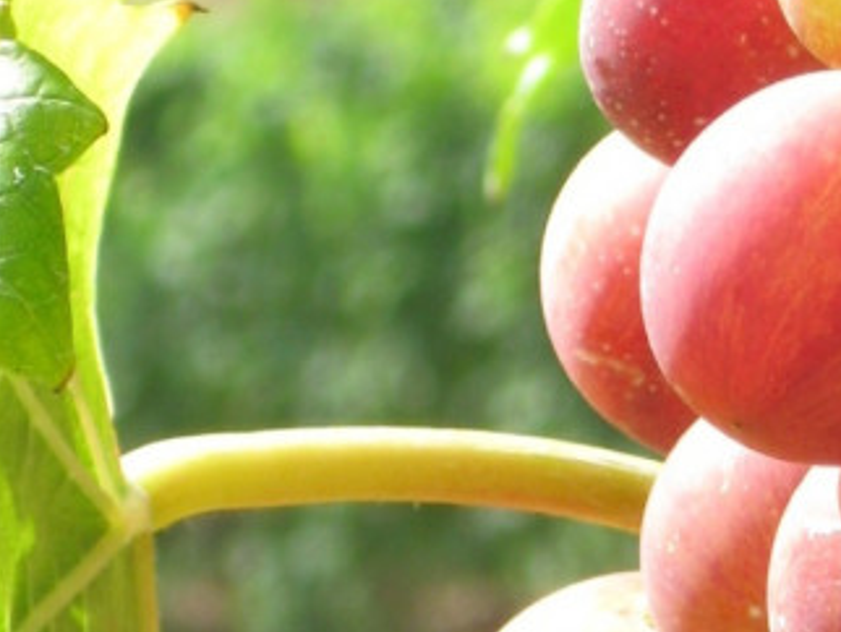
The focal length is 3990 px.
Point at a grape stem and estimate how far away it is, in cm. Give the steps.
Location: (387, 474)
Endpoints: (121, 468), (654, 474)
Apparent size = √((654 - 121)² + (474 - 468)²) = 533 px
True size ≈ 3.2 cm
Distance = focal length · true size / apparent size = 3990 · 3.2 / 533 = 24.0 cm
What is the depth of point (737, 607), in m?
0.201
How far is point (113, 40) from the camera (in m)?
0.235
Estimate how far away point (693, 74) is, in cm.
20.3
